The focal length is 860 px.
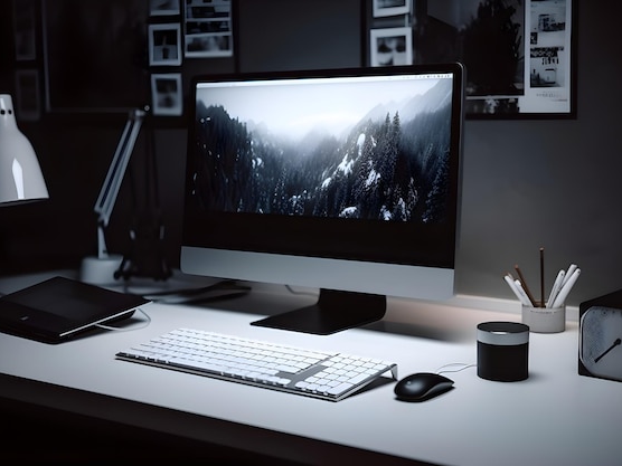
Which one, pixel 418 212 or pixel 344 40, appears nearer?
pixel 418 212

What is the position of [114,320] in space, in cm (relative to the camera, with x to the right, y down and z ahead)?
(-38, 17, 170)

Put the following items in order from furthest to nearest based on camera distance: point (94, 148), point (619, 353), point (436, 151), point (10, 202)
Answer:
point (94, 148) → point (10, 202) → point (436, 151) → point (619, 353)

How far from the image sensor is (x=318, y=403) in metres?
1.19

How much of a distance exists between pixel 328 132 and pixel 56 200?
110 cm

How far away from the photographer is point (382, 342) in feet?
5.13

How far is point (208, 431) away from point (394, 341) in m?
0.49

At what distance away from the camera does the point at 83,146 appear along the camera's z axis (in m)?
2.41

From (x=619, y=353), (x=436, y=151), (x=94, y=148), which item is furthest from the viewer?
(x=94, y=148)

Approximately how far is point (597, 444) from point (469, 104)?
943mm

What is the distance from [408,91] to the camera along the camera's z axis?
1.58m

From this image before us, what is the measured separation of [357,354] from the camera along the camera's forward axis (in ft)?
4.85

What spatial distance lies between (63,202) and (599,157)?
1.48 metres

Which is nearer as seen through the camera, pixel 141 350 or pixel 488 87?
pixel 141 350

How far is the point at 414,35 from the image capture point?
6.10 feet

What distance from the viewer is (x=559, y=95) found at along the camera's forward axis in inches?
67.8

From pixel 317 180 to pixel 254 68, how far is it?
53 centimetres

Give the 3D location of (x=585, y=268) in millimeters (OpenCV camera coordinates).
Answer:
(556, 72, 1749)

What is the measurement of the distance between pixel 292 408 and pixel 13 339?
0.67m

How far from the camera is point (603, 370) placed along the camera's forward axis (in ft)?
4.32

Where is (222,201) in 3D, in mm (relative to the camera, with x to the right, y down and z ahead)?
(-185, -65, 1803)

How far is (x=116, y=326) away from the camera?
5.53 feet

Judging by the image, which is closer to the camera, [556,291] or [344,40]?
[556,291]
